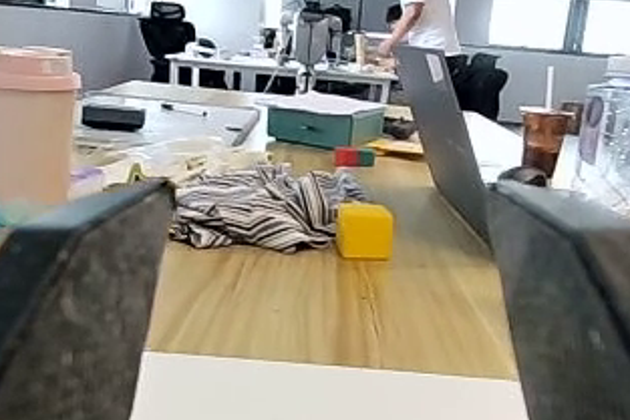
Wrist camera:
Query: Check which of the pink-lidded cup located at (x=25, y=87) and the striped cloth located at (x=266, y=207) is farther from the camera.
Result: The striped cloth.
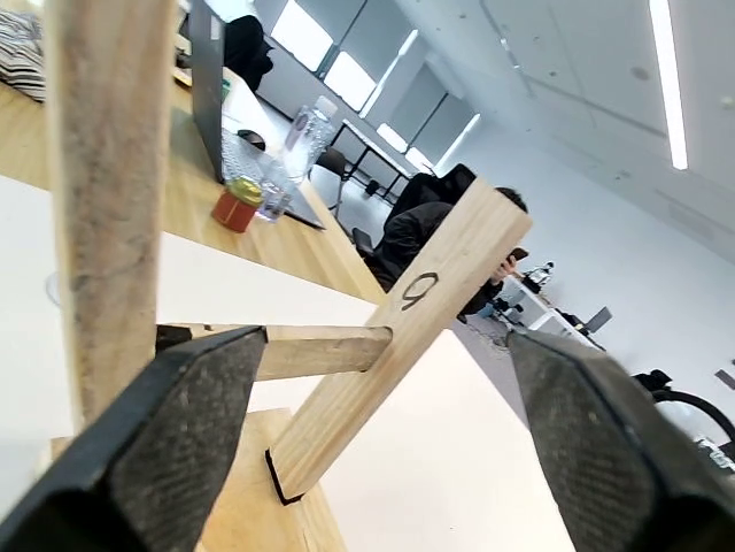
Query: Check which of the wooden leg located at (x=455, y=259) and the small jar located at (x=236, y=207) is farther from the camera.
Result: The small jar.
